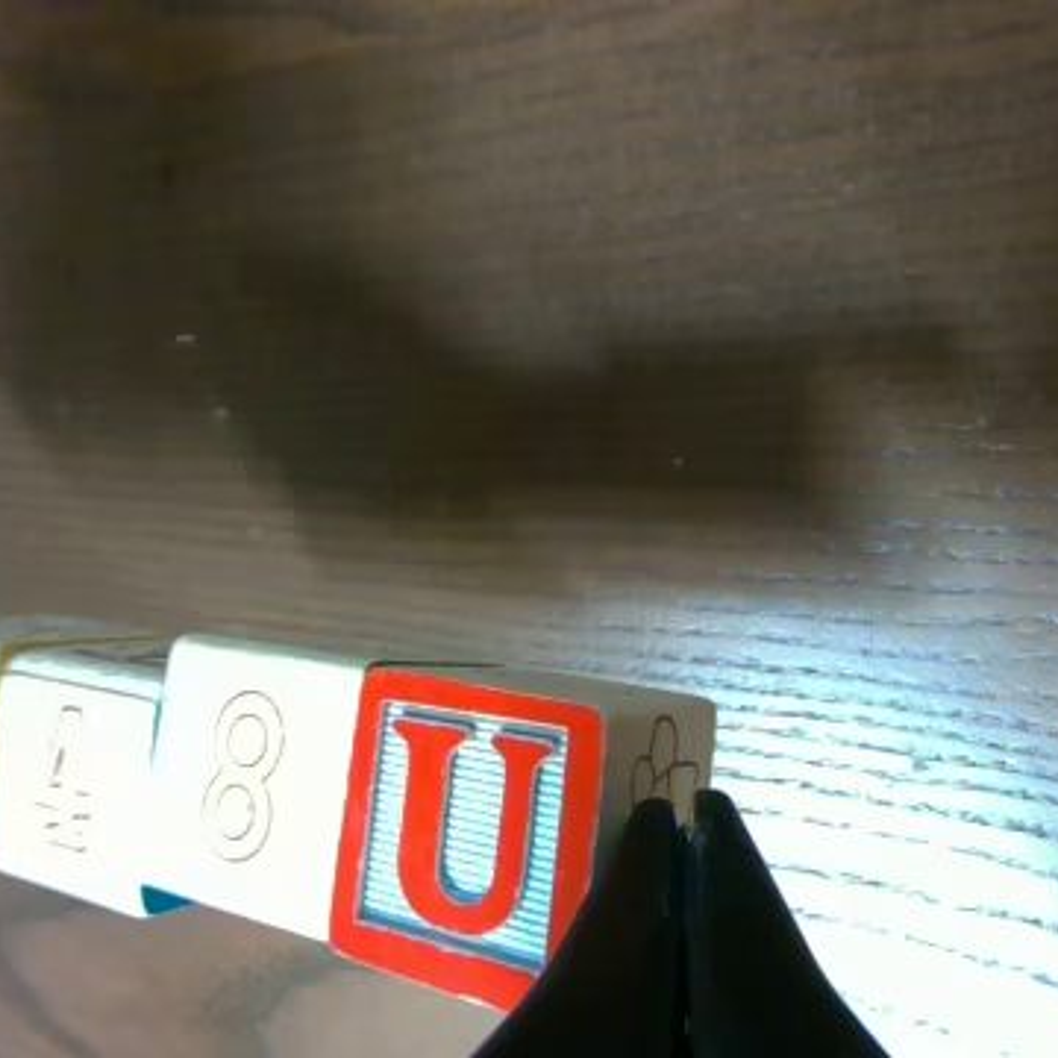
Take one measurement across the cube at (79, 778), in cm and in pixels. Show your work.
Physical size ≈ 3.1 cm
Edge pixels: (75, 648), (84, 897)
Apparent size = sqrt((84 - 75)^2 + (897 - 648)^2) = 249 px
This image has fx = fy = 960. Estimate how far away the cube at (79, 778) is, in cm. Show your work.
Distance from the camera = focal length * physical size / apparent size = 960 * 3.1 / 249 = 12.0 cm
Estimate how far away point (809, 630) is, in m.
0.16
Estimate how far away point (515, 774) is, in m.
0.09
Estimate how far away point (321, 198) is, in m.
0.19
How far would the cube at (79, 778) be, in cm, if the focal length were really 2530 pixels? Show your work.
Distance from the camera = focal length * physical size / apparent size = 2530 * 3.1 / 249 = 31.5 cm
